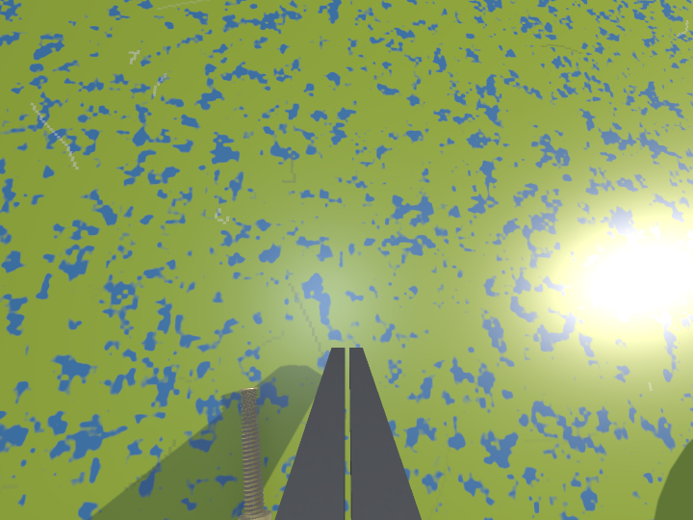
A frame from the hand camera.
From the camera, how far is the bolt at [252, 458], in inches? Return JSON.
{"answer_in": 3.2}
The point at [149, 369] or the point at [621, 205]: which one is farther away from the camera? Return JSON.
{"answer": "point at [621, 205]"}
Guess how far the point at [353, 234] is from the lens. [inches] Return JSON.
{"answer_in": 4.1}
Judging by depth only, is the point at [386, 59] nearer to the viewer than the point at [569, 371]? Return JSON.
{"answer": false}
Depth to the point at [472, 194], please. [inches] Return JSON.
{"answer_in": 4.4}
